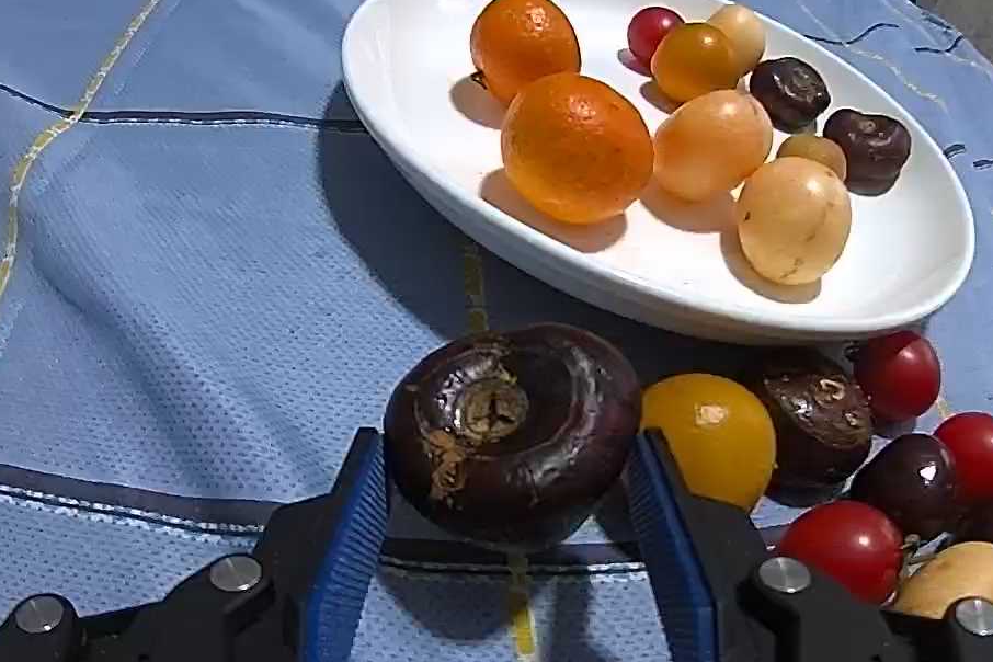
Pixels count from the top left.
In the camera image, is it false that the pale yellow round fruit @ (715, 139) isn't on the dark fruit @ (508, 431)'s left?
no
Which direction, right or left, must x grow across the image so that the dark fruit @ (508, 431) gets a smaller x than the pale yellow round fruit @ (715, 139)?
right
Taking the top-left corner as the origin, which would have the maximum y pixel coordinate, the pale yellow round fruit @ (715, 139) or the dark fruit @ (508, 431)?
the dark fruit
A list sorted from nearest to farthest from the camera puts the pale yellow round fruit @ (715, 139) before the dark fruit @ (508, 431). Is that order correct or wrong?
wrong
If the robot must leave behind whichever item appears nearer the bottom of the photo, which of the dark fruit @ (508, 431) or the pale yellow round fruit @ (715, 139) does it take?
the pale yellow round fruit
